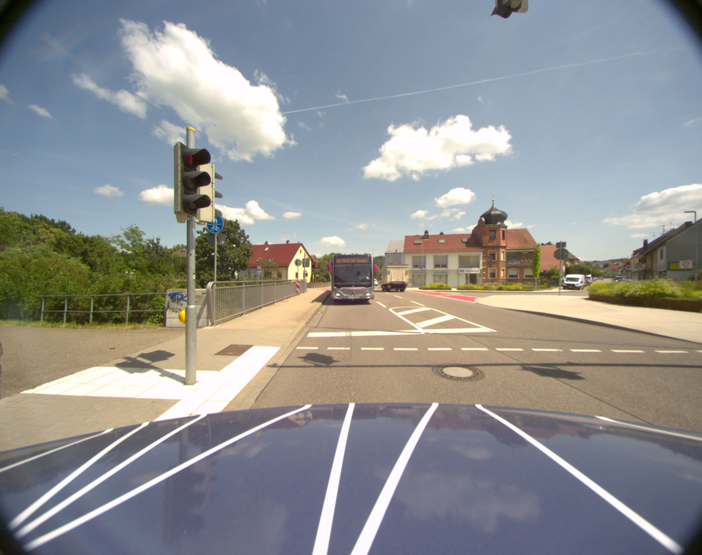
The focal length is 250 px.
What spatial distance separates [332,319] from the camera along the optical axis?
34.2 ft

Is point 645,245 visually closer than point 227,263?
No

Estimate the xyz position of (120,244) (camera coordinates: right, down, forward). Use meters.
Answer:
(-39.57, -6.02, 42.05)

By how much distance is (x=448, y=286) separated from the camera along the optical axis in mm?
32975

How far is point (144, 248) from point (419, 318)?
164 feet

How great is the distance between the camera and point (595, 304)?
12.4m

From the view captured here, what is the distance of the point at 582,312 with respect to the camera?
9.98m

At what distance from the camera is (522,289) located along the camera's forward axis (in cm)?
3108

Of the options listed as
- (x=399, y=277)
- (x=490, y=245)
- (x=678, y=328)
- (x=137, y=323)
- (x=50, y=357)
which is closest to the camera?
(x=50, y=357)

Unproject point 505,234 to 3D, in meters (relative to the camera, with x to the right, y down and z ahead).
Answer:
(24.27, -7.33, 39.16)

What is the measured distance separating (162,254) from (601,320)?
53763mm

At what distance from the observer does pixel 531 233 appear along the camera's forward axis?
42.6m

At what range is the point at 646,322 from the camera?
7.63 m

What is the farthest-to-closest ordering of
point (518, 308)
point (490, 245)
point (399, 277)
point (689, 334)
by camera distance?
point (490, 245)
point (399, 277)
point (518, 308)
point (689, 334)

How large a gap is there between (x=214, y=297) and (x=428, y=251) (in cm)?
3702

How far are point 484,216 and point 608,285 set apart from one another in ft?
90.5

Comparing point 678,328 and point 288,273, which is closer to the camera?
point 678,328

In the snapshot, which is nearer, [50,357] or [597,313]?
[50,357]

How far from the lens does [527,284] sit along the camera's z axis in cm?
3846

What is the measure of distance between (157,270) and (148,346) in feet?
147

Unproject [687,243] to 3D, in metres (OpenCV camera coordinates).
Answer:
(41.53, -4.59, 30.53)

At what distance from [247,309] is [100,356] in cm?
486

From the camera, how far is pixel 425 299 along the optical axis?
59.3 feet
